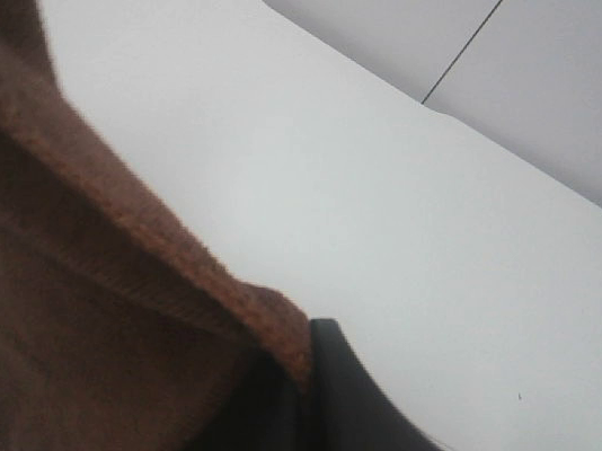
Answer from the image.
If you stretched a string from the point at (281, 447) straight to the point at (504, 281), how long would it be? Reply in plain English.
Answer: Going straight from the point at (281, 447) to the point at (504, 281) covers 0.532 meters.
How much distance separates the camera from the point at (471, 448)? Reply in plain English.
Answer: The distance between the lens and the point at (471, 448) is 0.432 meters.
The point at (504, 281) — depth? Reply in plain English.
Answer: In this image, the depth of the point at (504, 281) is roughly 0.563 meters.
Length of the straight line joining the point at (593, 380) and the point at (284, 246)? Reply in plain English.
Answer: A straight line from the point at (593, 380) to the point at (284, 246) would be 0.331 meters long.
